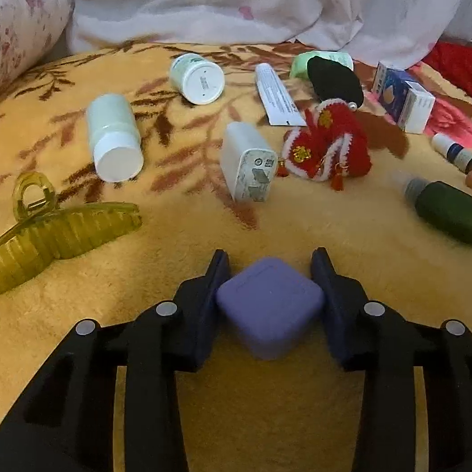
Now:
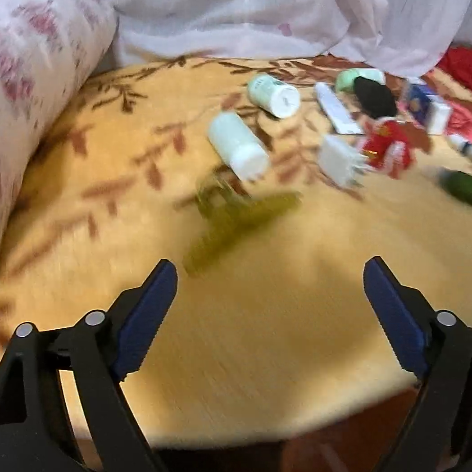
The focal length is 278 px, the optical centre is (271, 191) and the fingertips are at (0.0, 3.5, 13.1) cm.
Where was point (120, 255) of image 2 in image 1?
out of view
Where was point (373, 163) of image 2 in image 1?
[305, 165]
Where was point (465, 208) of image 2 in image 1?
[443, 245]
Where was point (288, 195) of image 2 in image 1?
[121, 209]
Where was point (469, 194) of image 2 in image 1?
[453, 221]
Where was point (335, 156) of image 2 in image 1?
[231, 152]
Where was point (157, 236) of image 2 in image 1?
out of view
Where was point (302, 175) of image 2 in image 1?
[189, 180]
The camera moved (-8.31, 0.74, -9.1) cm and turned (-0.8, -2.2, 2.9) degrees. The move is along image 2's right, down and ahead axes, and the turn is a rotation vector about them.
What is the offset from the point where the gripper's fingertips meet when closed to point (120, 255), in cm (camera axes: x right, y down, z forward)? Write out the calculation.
In image 1: out of view, so can't triangulate
Depth by eye ~ 17.5 cm
Right of the camera ~ -10.9 cm
Down from the camera ~ 4.6 cm
From the fingertips = (right, down, depth) - fingertips = (-10.9, 4.6, 17.5) - (0.0, 3.5, 13.1) = (-10.9, 1.1, 4.4) cm
Is that point where the fingertips would close? no
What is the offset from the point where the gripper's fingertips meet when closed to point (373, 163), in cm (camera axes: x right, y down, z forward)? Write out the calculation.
In image 1: (305, 165)
Lens distortion: too large to triangulate
Depth by eye ~ 30.2 cm
Right of the camera ~ 11.7 cm
Down from the camera ~ -3.2 cm
From the fingertips = (right, down, depth) - fingertips = (11.7, -3.2, 30.2) - (0.0, 3.5, 13.1) = (11.7, -6.7, 17.1) cm
Is that point where the fingertips would close? no
